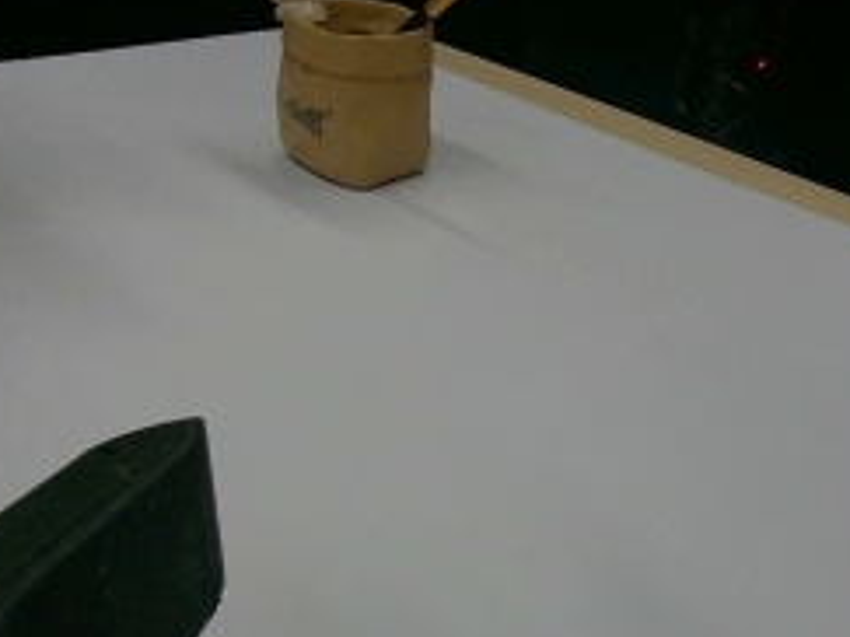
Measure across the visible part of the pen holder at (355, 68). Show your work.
Actual size ≈ 7.7 cm
Edges: (277, 88), (428, 96)
Size in the image = √((428 - 277)² + (96 - 88)²) = 151 px
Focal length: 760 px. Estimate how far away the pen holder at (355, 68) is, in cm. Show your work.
Distance = focal length × actual size / size in the image = 760 × 7.7 / 151 = 38.8 cm
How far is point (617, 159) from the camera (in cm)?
46.1
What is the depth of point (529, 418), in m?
0.266
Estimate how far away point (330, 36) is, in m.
0.350
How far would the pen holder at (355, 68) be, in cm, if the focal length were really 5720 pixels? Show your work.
Distance = focal length × actual size / size in the image = 5720 × 7.7 / 151 = 291.7 cm
